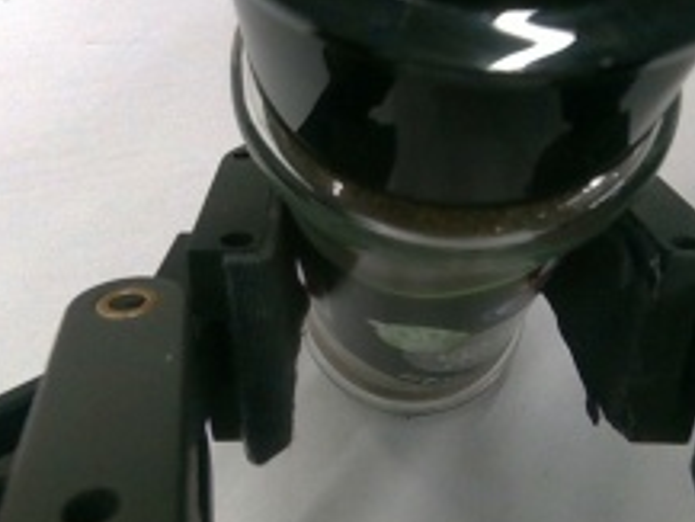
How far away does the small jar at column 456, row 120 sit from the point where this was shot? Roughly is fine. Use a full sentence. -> The camera sees the small jar at column 456, row 120 at a depth of 46 millimetres.
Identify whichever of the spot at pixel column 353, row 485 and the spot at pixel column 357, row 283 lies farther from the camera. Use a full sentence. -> Checking the spot at pixel column 353, row 485 against the spot at pixel column 357, row 283, the farther from the camera turns out to be the spot at pixel column 353, row 485.
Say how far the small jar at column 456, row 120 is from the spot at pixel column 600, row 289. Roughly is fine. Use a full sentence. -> Taking depth into account, the small jar at column 456, row 120 and the spot at pixel column 600, row 289 are 46 millimetres apart.
